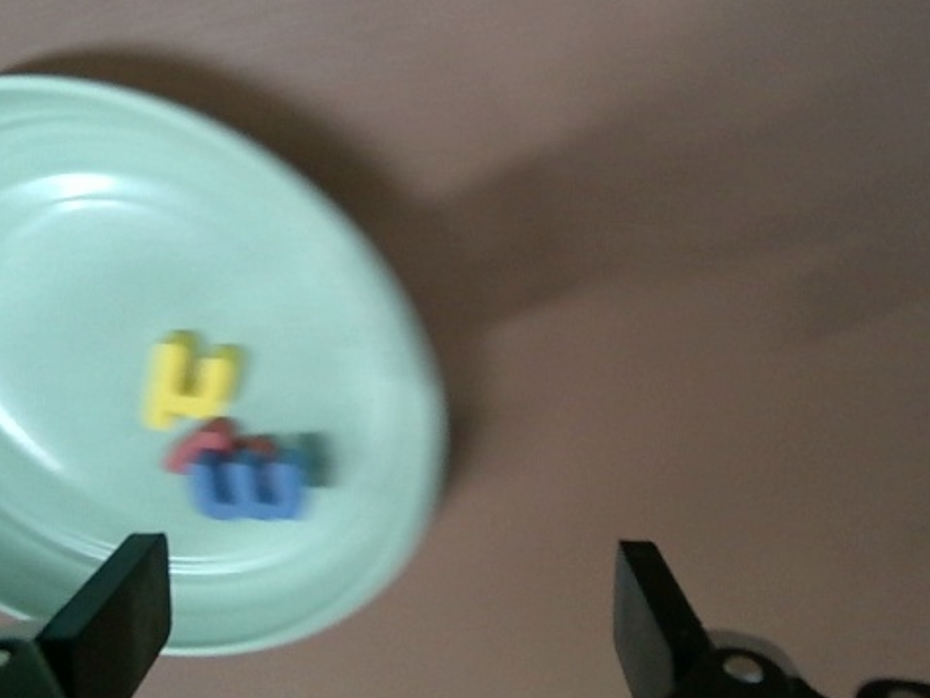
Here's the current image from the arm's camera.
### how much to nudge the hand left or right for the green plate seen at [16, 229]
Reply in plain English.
114 mm to the left or so.

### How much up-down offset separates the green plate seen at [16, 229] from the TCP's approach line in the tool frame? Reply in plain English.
It's 75 mm up.

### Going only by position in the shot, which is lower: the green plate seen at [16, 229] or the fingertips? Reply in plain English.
In the shot, the fingertips appear lower than the green plate seen at [16, 229].

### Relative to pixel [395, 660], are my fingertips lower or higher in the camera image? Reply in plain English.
The fingertips are higher in the camera image.

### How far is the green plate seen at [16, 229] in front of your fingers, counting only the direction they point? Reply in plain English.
That'd be 63 mm.

